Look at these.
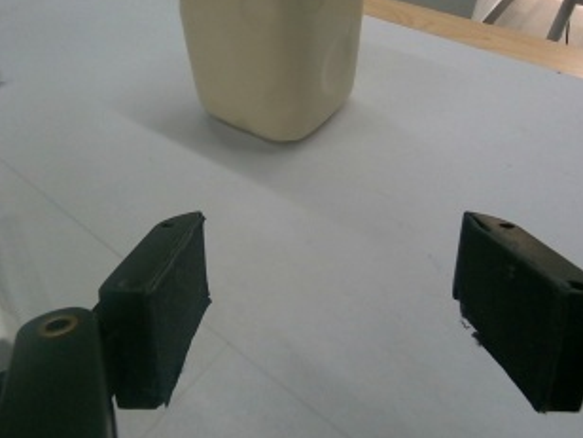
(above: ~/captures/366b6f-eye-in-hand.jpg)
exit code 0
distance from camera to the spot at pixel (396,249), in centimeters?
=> 19.2 cm
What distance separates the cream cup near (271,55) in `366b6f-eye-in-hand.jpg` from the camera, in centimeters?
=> 19.8 cm
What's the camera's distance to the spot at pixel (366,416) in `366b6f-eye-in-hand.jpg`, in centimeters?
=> 14.3 cm
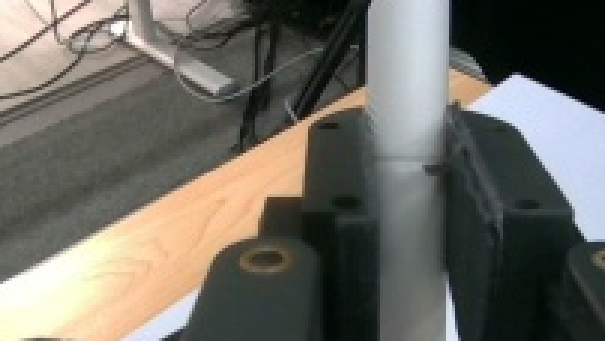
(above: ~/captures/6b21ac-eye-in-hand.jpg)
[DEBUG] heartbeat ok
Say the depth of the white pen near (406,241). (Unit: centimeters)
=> 10.1 cm
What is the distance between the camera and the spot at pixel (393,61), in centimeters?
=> 10.1 cm
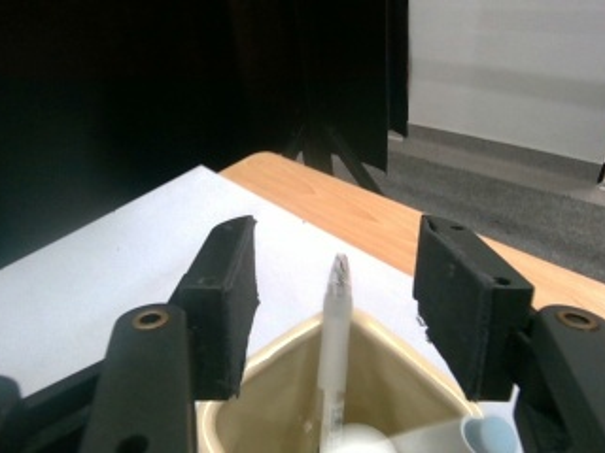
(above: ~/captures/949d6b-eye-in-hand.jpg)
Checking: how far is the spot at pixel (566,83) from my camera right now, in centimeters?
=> 128.0 cm
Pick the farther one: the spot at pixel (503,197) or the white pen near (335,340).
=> the spot at pixel (503,197)
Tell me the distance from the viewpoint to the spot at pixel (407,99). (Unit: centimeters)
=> 170.4 cm
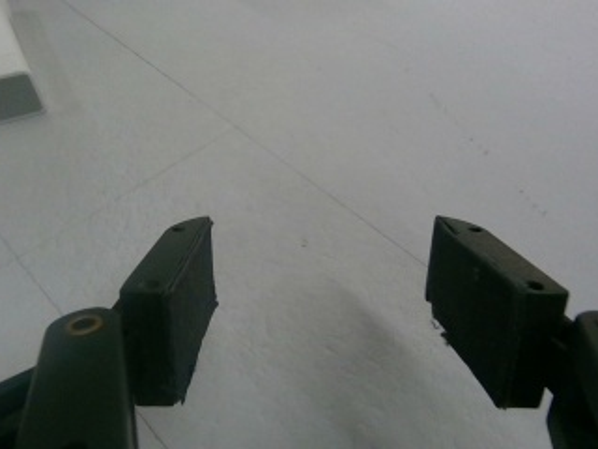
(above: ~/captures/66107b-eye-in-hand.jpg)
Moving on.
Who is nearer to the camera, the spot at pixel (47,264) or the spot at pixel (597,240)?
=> the spot at pixel (47,264)
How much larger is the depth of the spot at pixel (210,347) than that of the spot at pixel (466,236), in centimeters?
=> 2.9 cm
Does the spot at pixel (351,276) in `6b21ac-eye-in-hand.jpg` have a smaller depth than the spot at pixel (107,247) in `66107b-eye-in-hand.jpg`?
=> yes
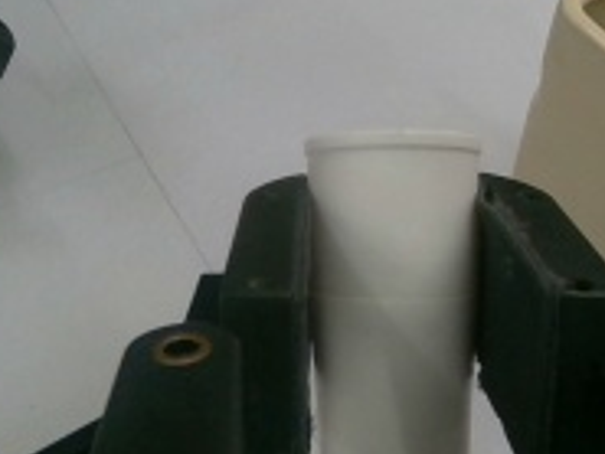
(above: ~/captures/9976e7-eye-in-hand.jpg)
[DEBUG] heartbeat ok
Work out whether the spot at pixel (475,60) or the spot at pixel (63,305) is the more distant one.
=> the spot at pixel (475,60)
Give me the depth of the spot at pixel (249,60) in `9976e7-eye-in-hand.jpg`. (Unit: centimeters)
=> 37.1 cm
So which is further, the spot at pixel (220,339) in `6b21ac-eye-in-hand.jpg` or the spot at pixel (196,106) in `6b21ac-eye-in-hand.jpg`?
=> the spot at pixel (196,106) in `6b21ac-eye-in-hand.jpg`
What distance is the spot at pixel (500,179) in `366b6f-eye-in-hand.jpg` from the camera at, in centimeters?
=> 22.3 cm
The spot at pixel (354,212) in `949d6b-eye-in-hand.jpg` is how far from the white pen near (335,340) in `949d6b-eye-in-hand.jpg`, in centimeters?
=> 28.9 cm
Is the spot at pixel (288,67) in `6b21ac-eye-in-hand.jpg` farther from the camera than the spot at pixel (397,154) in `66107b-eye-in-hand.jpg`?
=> yes
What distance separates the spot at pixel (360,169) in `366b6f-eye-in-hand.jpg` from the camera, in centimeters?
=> 22.9 cm
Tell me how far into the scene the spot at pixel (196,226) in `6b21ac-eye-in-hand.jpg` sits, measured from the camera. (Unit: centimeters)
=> 43.9 cm
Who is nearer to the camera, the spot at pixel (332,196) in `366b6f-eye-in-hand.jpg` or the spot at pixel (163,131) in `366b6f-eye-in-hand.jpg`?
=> the spot at pixel (332,196) in `366b6f-eye-in-hand.jpg`
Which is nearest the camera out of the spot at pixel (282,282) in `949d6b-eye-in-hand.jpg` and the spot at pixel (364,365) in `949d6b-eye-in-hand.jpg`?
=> the spot at pixel (364,365) in `949d6b-eye-in-hand.jpg`
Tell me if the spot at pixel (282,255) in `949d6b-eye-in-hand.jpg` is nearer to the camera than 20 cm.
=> no
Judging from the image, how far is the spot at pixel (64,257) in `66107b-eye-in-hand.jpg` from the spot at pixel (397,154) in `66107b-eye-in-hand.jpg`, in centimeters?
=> 12.9 cm
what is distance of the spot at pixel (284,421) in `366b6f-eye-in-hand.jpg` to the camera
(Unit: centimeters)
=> 14.3 cm
